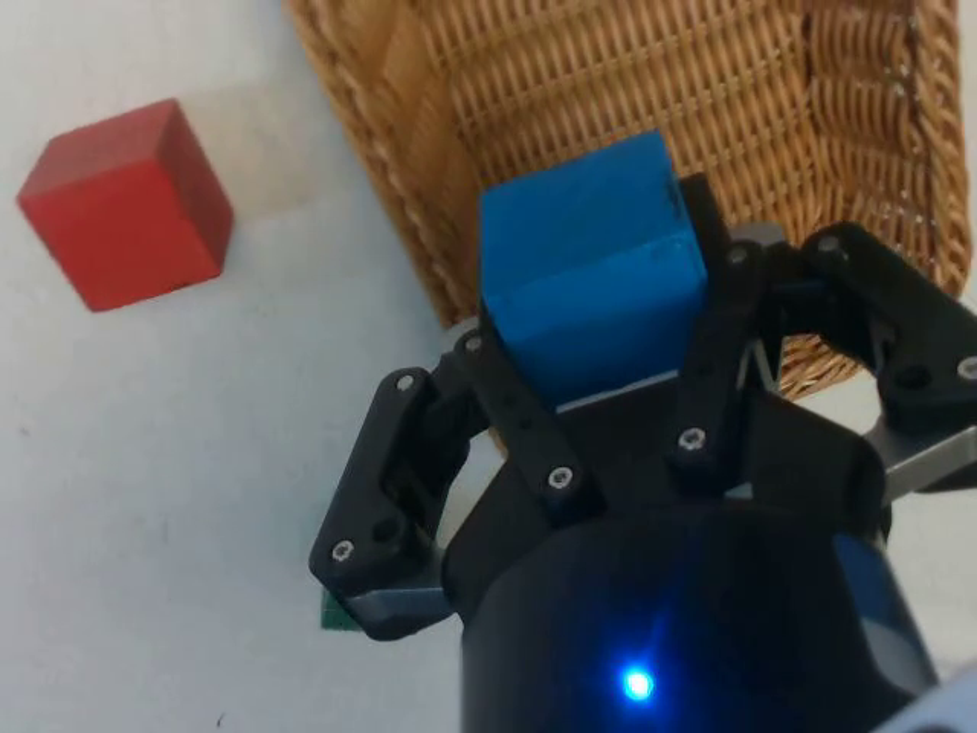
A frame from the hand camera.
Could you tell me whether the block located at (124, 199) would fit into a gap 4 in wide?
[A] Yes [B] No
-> A
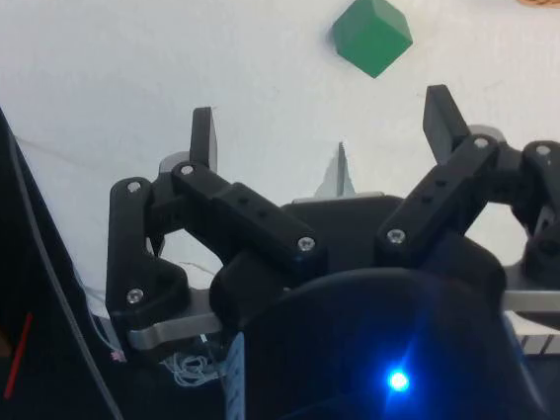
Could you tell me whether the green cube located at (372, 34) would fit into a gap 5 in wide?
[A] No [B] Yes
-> B
